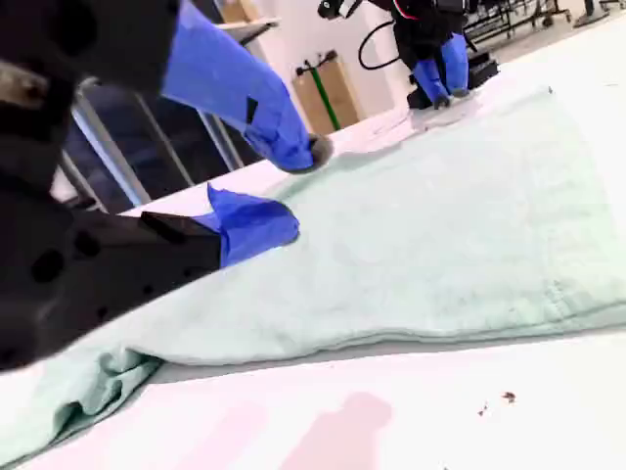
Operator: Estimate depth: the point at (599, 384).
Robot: 9.2 cm
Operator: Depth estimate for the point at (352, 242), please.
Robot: 21.2 cm
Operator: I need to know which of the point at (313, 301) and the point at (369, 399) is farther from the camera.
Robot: the point at (313, 301)
